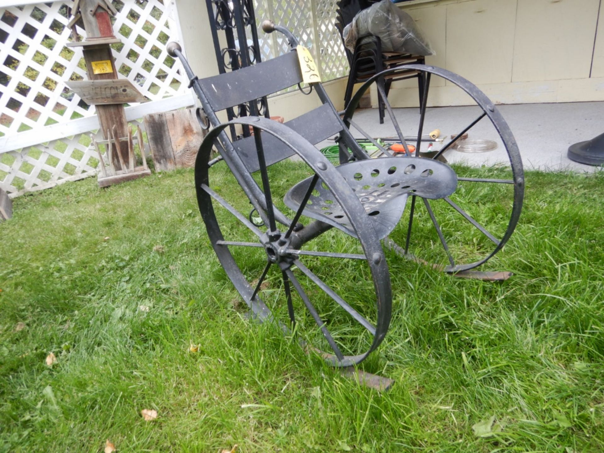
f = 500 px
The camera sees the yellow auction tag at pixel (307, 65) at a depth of 1.4 m.
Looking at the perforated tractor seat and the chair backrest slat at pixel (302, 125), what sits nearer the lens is the perforated tractor seat.
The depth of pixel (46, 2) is 2.5 m.
